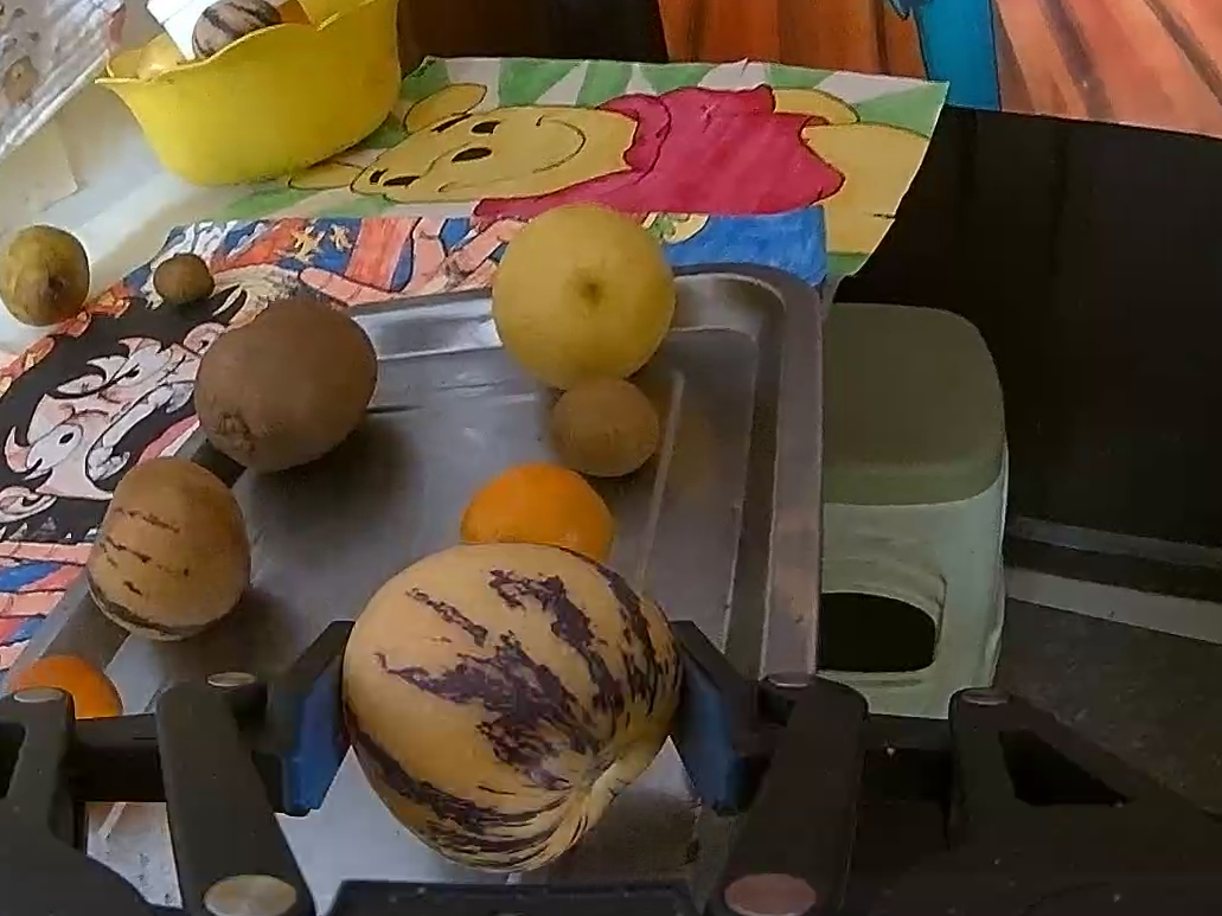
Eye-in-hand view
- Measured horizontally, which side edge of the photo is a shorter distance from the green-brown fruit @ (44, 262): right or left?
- left
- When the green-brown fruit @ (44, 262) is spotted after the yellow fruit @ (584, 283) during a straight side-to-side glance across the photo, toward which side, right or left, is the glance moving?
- left
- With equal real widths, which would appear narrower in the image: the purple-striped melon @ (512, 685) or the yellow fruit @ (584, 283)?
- the yellow fruit
